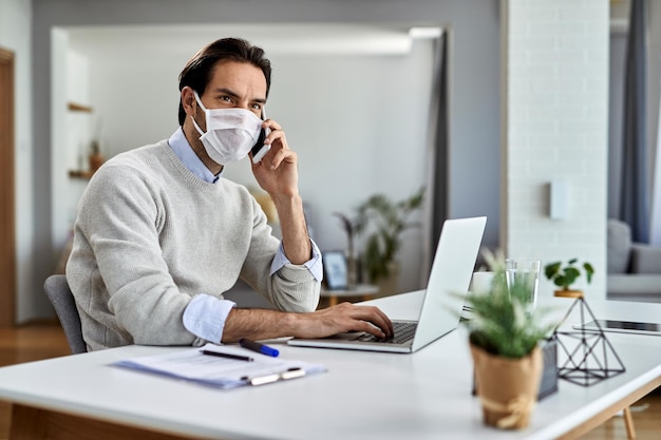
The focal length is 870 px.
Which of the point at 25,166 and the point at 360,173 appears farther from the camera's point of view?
the point at 360,173

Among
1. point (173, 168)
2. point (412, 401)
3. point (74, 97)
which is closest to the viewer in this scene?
point (412, 401)

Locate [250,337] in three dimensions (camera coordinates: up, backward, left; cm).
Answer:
(-20, -148, 14)

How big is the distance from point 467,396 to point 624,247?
427 cm

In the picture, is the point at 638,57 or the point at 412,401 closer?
the point at 412,401

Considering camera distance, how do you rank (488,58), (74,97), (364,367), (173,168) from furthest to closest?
(74,97) > (488,58) > (173,168) > (364,367)

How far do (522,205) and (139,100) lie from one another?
583 cm

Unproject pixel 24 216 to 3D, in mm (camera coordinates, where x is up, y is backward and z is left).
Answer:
(25, -6973, 2450)

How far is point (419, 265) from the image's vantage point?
912 cm

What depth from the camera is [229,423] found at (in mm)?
910

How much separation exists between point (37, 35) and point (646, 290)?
5027 millimetres

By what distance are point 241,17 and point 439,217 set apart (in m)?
2.46

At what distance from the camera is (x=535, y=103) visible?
175 inches

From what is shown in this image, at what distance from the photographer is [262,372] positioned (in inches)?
45.1

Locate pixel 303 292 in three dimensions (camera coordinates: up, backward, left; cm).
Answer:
(-16, -194, 6)

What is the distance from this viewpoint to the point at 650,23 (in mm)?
7105

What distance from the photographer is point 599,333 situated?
1381 millimetres

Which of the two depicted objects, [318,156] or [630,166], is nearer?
[630,166]

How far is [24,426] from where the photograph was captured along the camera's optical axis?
3.82ft

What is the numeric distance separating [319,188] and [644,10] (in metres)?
3.69

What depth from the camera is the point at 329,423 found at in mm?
915

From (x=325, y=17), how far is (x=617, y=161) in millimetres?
3262

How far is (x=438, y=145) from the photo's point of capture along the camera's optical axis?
7797 millimetres
